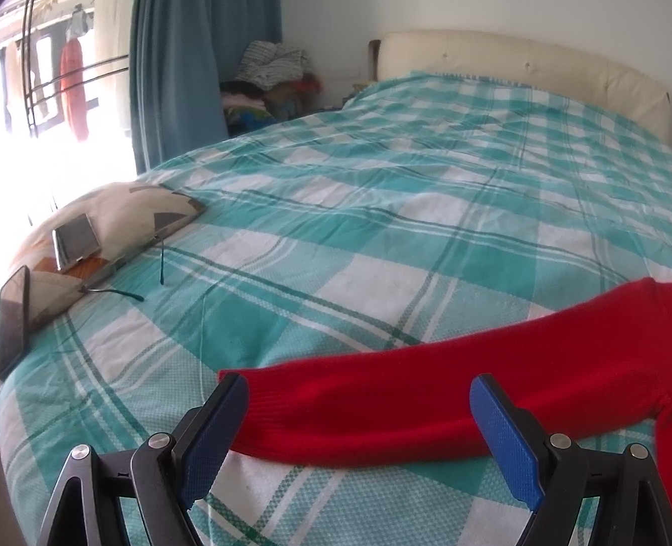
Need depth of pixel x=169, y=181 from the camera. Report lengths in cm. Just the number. 62
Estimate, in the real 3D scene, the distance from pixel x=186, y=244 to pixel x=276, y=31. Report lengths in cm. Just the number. 228
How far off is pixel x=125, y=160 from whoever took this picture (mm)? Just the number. 1433
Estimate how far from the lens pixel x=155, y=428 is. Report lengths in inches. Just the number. 6
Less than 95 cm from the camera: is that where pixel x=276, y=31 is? No.
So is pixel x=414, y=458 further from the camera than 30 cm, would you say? No.
